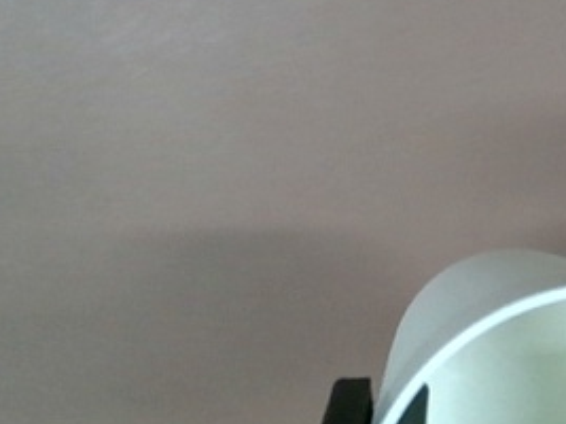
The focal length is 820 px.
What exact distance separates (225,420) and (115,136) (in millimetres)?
115

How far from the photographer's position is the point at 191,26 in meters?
0.303

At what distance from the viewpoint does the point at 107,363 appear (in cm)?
33.1

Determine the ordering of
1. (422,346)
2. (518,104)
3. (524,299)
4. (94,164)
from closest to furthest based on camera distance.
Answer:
(524,299) < (422,346) < (518,104) < (94,164)

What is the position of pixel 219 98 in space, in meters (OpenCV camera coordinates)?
(-0.022, -0.042, 0.306)

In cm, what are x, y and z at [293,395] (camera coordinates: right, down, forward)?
(0.5, 6.9, 32.1)

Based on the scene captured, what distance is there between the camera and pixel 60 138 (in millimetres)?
318

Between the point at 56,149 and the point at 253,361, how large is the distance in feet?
0.351

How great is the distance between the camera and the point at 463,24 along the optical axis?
0.939 ft

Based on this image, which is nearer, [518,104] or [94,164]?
[518,104]

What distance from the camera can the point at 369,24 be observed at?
29.2 centimetres

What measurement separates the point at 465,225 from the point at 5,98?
175 millimetres

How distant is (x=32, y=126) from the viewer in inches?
12.57

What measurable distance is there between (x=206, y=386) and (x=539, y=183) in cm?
14.7

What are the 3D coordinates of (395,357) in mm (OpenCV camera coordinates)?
(24, 31, 177)

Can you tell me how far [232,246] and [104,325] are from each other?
0.057 metres

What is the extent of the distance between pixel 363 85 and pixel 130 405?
151mm

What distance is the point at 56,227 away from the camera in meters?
0.325

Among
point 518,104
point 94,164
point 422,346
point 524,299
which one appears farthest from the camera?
point 94,164

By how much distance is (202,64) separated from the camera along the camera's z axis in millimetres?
305

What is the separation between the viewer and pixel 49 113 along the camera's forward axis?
0.317 metres

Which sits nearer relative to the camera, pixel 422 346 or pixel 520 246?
pixel 422 346
